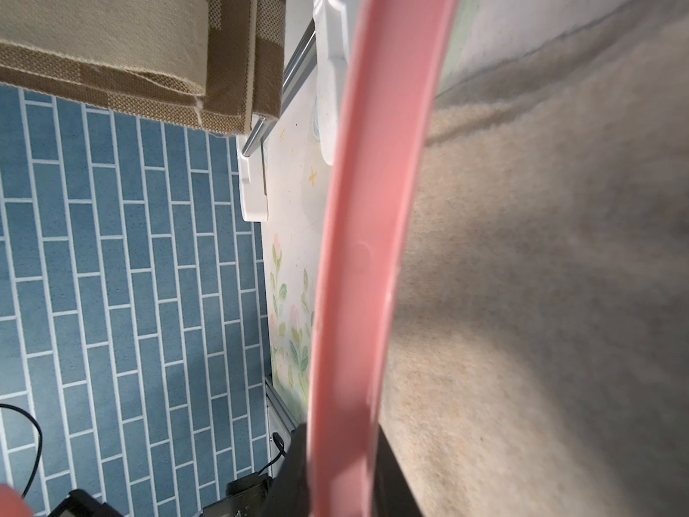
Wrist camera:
Given point 640,47 and point 231,210, return the one farther from the camera. Reply in plain English.
Answer:
My answer is point 231,210.
Farther one, point 206,395 or point 231,57? Reply in plain English.
Answer:
Point 206,395 sits farther back.
Is distance camera to point 513,40 smaller than 70 millimetres? Return a boolean.
Answer:
false
How far away from the viewer does point 200,274 sit? Reply in plain English.
Answer:
I'd say 615 millimetres.
